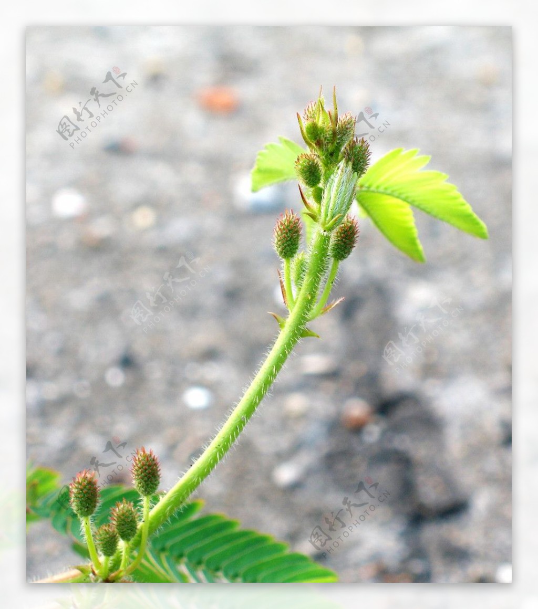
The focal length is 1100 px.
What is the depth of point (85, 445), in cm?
31.7
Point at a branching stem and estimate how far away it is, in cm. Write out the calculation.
Pixel: (250, 393)
Edge pixels: (135, 544), (328, 235)
Size in pixels = √((328 − 135)² + (544 − 235)²) = 364 px
Physical size ≈ 5.3 cm
Depth = focal length × physical size ÷ size in pixels = 1100 × 5.3 ÷ 364 = 16.0 cm
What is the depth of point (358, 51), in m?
0.352
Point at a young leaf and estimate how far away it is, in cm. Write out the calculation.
Pixel: (196, 545)
Edge pixels: (40, 511), (335, 577)
Size in pixels = √((335 − 40)² + (577 − 511)²) = 302 px
Physical size ≈ 5.7 cm
Depth = focal length × physical size ÷ size in pixels = 1100 × 5.7 ÷ 302 = 20.8 cm
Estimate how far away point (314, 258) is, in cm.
15.9
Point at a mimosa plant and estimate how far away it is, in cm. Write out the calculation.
Pixel: (304, 285)
Edge pixels: (125, 578), (392, 150)
Size in pixels = √((392 − 125)² + (578 − 150)²) = 504 px
Physical size ≈ 7.6 cm
Depth = focal length × physical size ÷ size in pixels = 1100 × 7.6 ÷ 504 = 16.6 cm
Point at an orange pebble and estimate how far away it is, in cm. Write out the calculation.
Pixel: (218, 99)
Edge pixels: (197, 96), (238, 102)
Size in pixels = √((238 − 197)² + (102 − 96)²) = 41 px
Physical size ≈ 1.4 cm
Depth = focal length × physical size ÷ size in pixels = 1100 × 1.4 ÷ 41 = 37.6 cm
